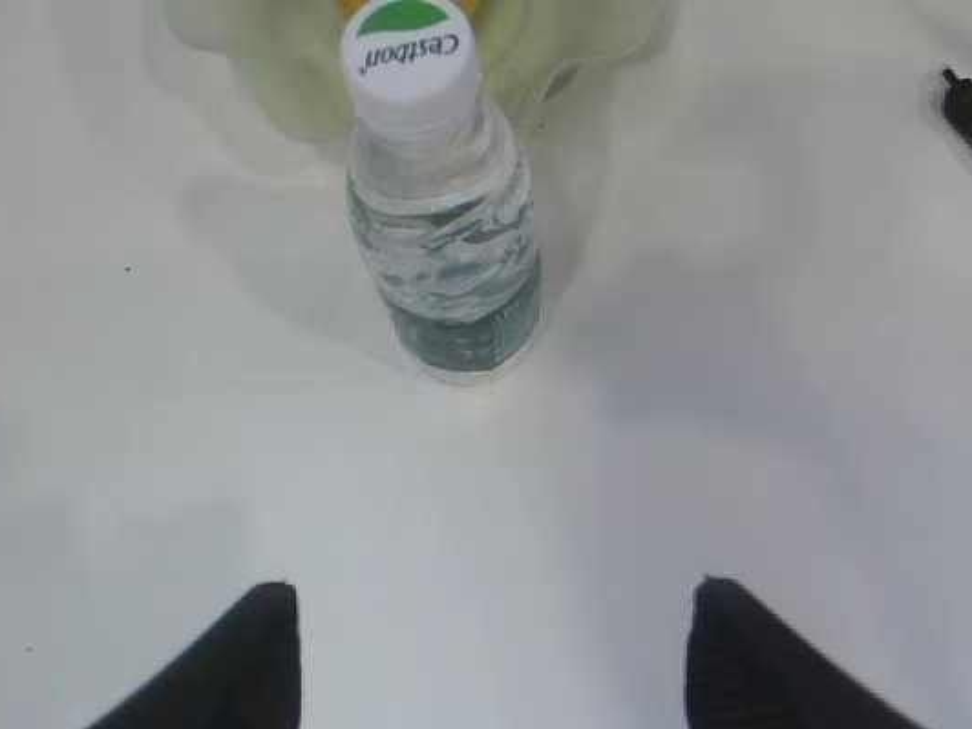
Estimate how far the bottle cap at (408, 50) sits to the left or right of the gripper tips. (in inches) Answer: 0.7 left
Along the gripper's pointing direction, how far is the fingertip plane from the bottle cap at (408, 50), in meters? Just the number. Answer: 0.121
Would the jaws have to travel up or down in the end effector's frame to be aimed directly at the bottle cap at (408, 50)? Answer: up
